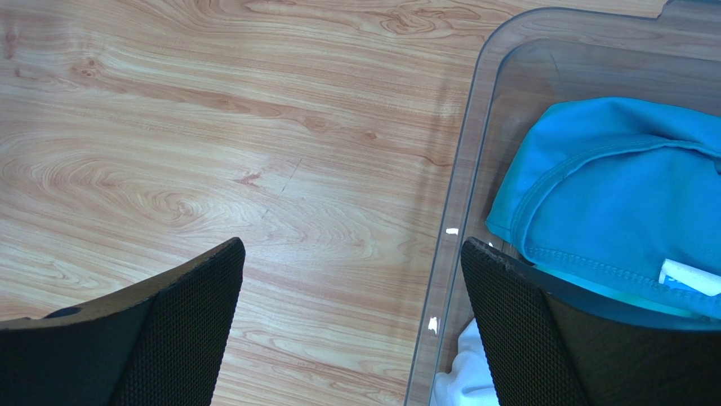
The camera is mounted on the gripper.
Question: Along the approach vector, what's the offset from the TCP to the cloth at pixel (604, 209)?
(A) 57 millimeters (B) 19 millimeters (C) 32 millimeters
Answer: A

Question: hmm, the cloth at pixel (604, 209)... left of my hand or right?
(A) left (B) right
Answer: B

